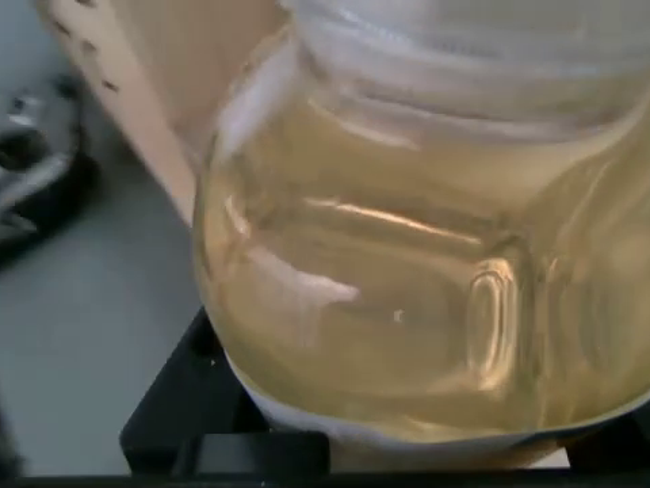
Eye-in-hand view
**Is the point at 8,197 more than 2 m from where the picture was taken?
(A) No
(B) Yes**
(A)

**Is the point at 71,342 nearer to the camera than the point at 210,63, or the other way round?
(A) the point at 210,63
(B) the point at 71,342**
(A)

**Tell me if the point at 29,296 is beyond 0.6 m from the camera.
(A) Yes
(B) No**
(A)

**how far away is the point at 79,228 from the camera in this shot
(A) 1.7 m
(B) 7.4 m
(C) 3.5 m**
(A)

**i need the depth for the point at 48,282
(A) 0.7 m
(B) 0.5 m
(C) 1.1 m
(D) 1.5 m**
(D)

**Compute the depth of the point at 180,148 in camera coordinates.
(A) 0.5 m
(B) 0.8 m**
(B)

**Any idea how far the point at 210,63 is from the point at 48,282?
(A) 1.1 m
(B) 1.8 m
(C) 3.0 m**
(A)

